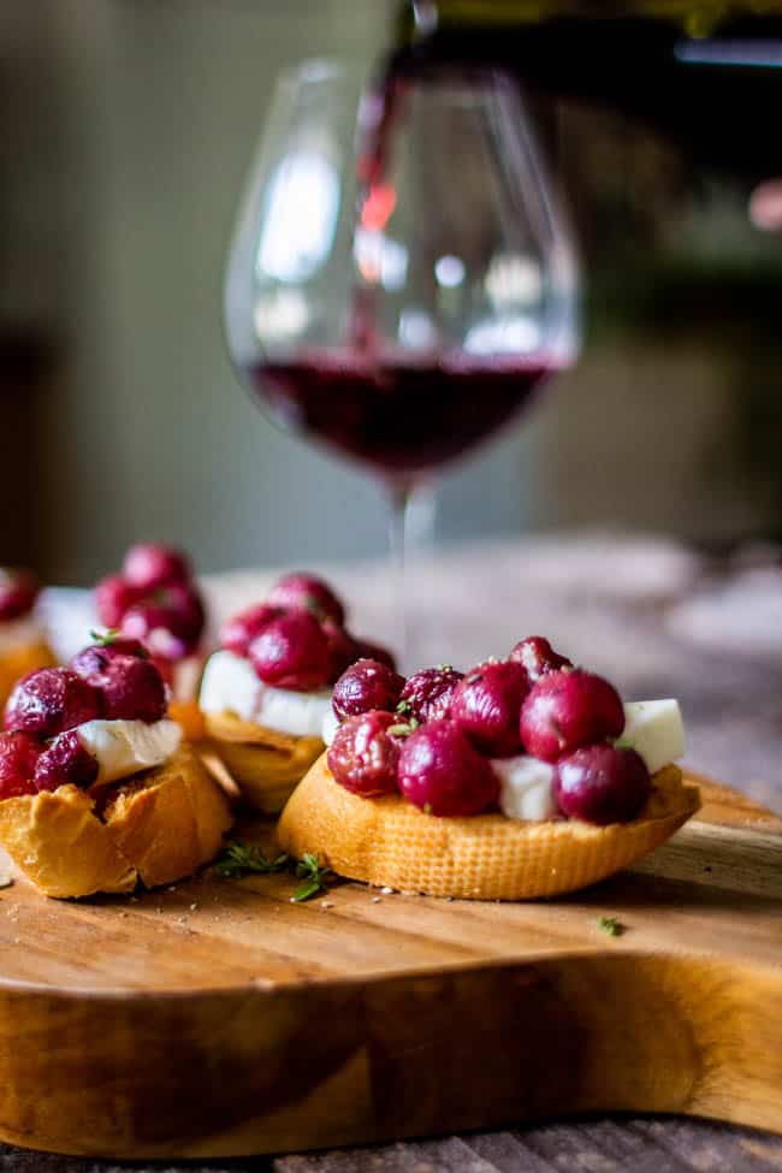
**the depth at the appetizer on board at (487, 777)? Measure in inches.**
17.3 inches

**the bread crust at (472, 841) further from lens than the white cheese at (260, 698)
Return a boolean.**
false

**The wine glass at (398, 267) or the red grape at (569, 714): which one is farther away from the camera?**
the wine glass

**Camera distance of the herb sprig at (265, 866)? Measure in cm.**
46.5 centimeters

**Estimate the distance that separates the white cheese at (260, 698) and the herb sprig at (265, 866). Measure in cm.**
5.7 centimeters

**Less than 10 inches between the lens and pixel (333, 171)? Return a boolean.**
false

